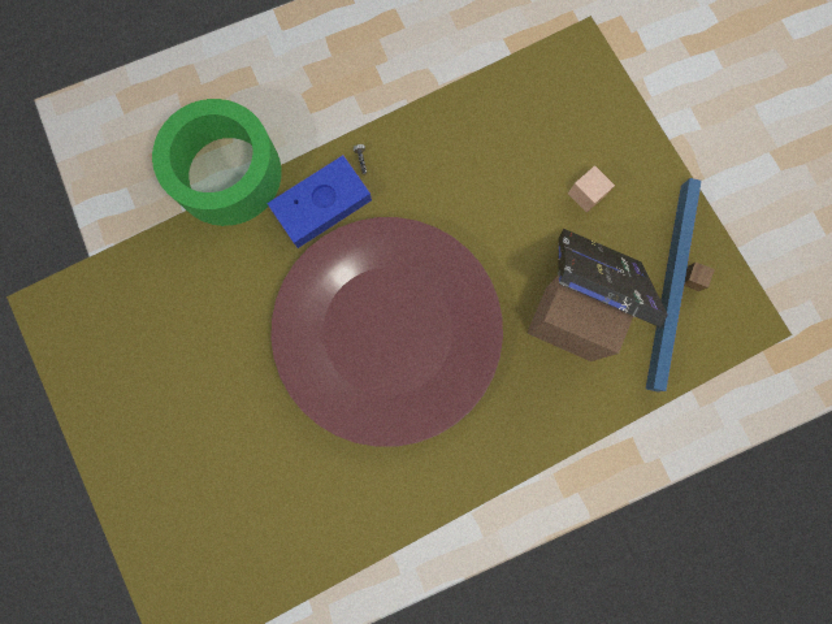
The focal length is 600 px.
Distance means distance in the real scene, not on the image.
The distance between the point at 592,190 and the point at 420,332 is 0.21 m.
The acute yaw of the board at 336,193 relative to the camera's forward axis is 55 degrees.
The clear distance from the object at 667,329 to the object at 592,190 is 0.07 m.
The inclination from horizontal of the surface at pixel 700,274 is 2 degrees.
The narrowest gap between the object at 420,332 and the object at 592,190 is 0.12 m.
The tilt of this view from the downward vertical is 10 degrees.
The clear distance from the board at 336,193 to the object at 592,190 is 0.19 m.
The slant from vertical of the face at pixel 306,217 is 90 degrees.
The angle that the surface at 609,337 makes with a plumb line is 90 degrees.
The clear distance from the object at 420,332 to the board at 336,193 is 0.01 m.
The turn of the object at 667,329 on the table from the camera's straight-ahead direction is 13 degrees.
